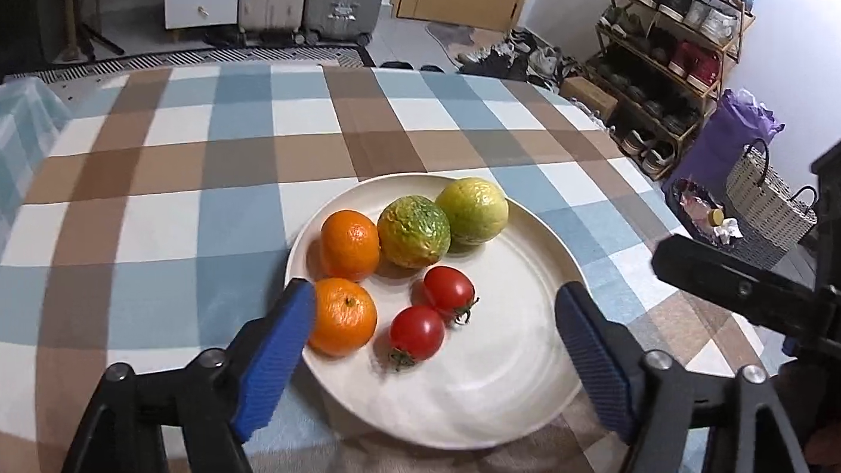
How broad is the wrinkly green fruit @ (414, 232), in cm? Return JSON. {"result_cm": 4.4}
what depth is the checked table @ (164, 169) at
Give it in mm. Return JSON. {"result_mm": 247}
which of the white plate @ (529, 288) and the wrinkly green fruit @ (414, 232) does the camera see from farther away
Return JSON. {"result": "white plate"}
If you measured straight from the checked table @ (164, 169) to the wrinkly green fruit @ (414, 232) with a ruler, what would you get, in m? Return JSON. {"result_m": 0.221}
